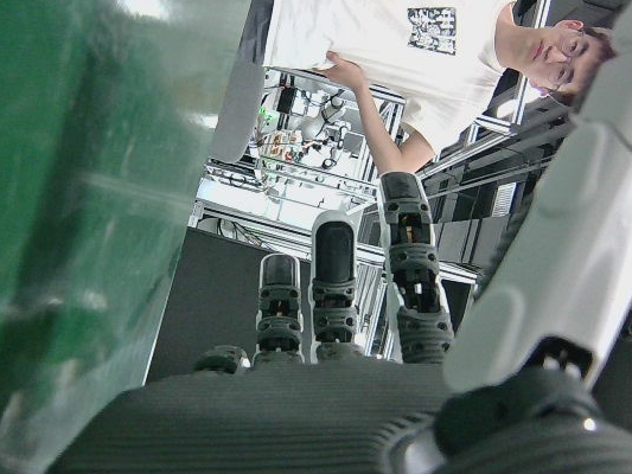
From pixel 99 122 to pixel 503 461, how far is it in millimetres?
93

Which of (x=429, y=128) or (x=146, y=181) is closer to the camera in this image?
(x=146, y=181)

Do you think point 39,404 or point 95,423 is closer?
point 95,423

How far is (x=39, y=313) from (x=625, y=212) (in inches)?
4.19

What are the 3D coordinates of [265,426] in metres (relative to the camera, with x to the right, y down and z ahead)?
(-0.008, 0.030, 0.089)

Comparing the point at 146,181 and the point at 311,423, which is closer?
the point at 311,423

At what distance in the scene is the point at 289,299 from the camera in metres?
0.22

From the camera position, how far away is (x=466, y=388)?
9.0cm

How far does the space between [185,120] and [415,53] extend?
1.25 m

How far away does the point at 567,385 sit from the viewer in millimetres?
79

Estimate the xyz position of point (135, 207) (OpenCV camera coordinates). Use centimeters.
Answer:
(-5.1, -0.8, 15.3)

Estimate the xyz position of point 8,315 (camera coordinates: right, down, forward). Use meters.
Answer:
(-0.054, 0.014, 0.094)

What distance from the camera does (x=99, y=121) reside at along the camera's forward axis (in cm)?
10.9

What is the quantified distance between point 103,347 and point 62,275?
0.06m

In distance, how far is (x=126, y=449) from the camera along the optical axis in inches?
3.35

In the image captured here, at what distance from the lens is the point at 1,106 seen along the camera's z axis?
7.4cm

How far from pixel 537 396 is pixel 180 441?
0.05m

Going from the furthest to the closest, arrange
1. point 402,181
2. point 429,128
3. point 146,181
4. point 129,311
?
point 429,128 > point 402,181 > point 129,311 > point 146,181

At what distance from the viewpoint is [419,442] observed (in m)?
0.09

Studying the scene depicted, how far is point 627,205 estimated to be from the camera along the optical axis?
88 millimetres

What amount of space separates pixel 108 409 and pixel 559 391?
0.236 ft

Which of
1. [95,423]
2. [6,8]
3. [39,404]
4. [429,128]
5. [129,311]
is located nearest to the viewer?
[6,8]

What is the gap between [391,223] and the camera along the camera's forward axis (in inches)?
8.10
